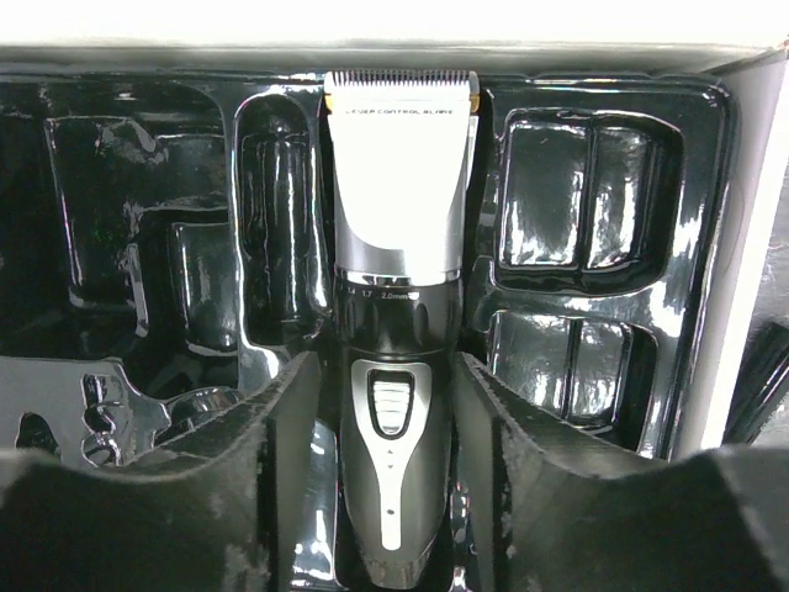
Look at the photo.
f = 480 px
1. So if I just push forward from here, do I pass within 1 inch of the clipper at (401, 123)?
No
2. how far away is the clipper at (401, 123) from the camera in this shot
5.3 inches
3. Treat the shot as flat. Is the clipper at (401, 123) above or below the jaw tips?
Above
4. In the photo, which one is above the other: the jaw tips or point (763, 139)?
Point (763, 139)
